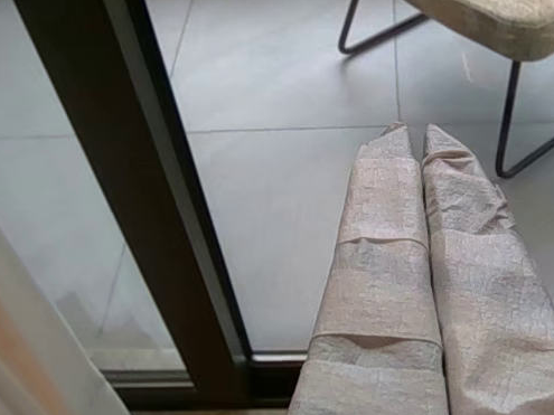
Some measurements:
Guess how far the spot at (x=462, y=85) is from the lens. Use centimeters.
147.5 centimeters.

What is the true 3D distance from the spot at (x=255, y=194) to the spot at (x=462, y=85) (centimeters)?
48.9 centimeters.

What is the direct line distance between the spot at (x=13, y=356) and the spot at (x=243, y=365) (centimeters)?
44.0 centimeters.

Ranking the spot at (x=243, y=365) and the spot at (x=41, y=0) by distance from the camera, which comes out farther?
The spot at (x=243, y=365).

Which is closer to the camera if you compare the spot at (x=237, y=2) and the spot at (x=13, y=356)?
The spot at (x=13, y=356).

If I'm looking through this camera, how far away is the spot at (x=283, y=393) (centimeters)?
113.6 centimeters.

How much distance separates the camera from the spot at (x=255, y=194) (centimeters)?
136.7 centimeters.

